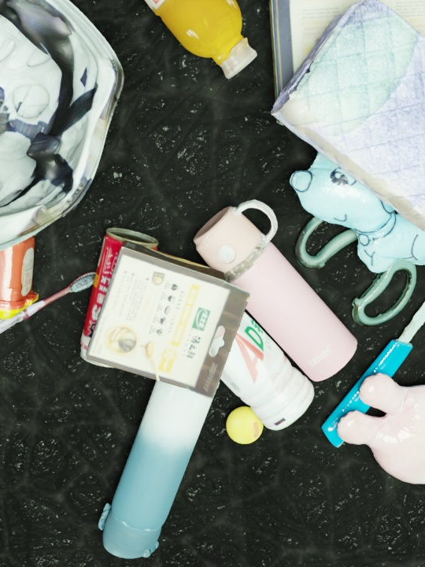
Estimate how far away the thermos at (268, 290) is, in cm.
74.1
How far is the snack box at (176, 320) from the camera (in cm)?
68.4
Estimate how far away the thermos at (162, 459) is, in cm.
77.2
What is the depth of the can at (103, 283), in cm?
72.8
